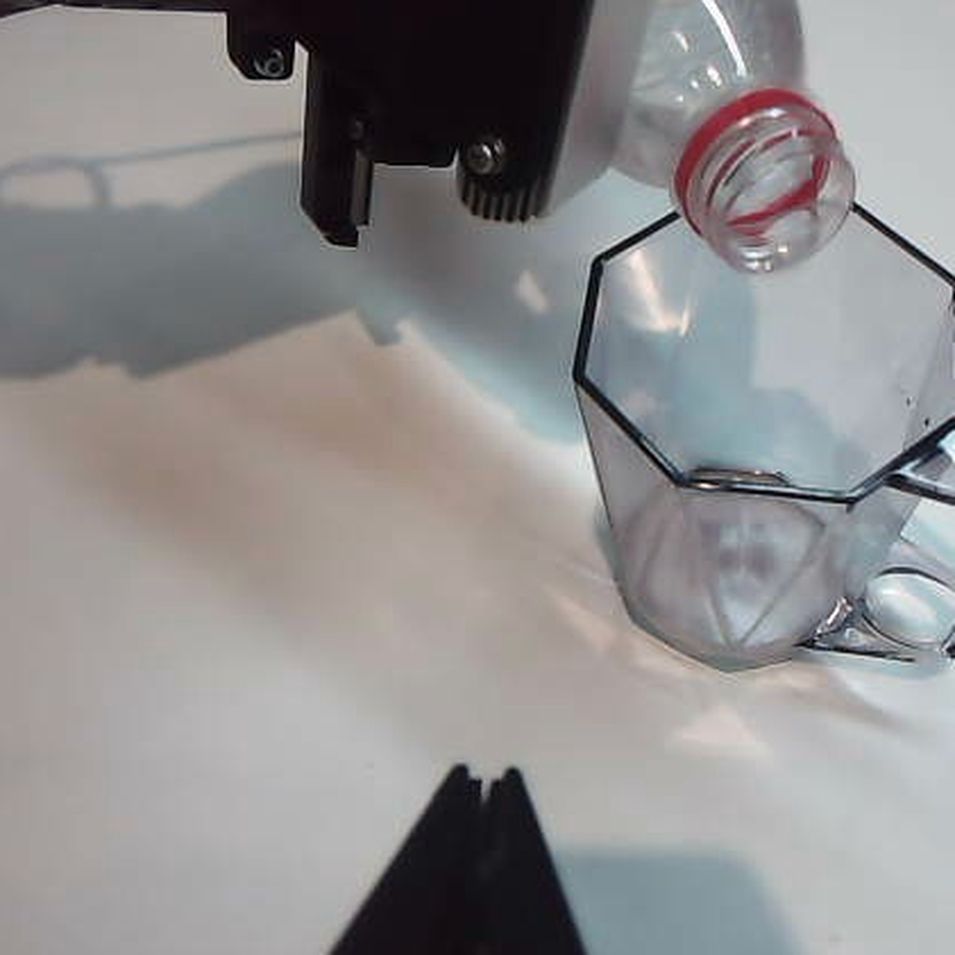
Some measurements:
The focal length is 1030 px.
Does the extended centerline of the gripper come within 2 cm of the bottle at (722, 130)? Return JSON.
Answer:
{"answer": false}
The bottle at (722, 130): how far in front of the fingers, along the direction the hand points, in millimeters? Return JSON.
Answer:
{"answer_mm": 131}
